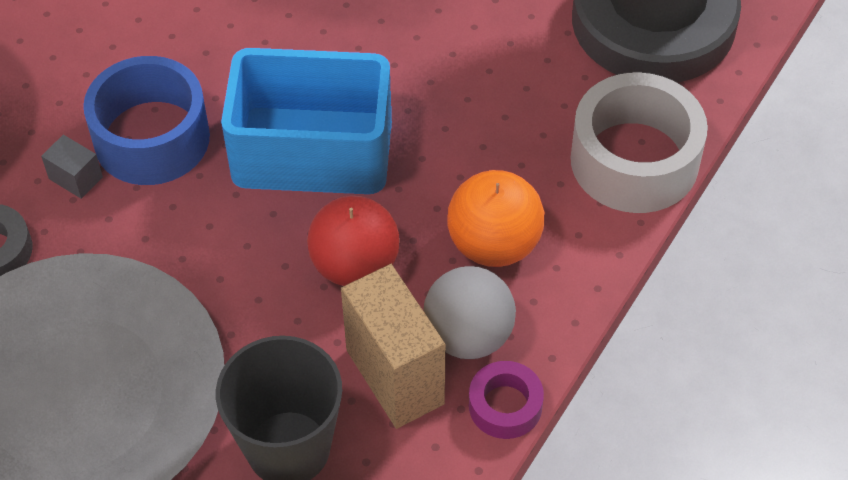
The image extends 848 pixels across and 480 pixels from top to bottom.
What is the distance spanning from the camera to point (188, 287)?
47.13 inches

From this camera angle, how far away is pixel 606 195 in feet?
4.027

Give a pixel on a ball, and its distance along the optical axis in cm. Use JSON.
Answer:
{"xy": [471, 311], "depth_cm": 111.1}

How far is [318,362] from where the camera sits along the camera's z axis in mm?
1076

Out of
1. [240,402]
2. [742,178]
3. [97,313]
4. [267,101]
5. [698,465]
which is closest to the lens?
[240,402]

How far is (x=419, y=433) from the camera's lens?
1128 millimetres

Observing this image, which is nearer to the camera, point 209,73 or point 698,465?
point 209,73

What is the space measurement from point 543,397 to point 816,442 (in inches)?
42.61

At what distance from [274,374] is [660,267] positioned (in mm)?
1239

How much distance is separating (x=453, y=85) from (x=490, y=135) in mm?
60

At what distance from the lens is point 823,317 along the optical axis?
2.209m

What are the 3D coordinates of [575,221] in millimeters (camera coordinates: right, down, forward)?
(117, -14, 1230)

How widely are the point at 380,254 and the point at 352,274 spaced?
0.025m

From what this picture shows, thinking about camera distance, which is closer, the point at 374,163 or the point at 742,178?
the point at 374,163

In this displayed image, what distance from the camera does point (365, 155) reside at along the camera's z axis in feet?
3.947

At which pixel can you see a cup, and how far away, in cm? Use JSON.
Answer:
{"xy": [281, 405], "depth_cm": 112.6}

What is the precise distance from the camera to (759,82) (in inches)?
51.46

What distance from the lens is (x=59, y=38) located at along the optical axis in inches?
52.63

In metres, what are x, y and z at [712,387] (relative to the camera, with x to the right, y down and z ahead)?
(0.390, 0.199, 2.147)
